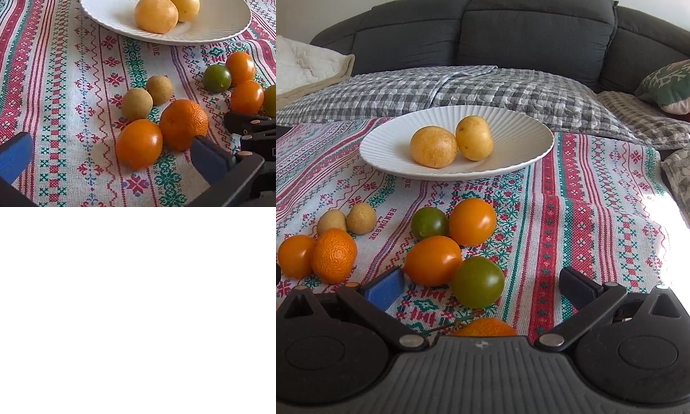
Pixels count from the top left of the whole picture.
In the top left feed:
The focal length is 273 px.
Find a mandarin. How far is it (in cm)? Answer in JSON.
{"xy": [184, 130], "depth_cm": 18.5}
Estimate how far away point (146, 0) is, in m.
0.298
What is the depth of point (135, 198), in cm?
16.9
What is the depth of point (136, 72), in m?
0.272
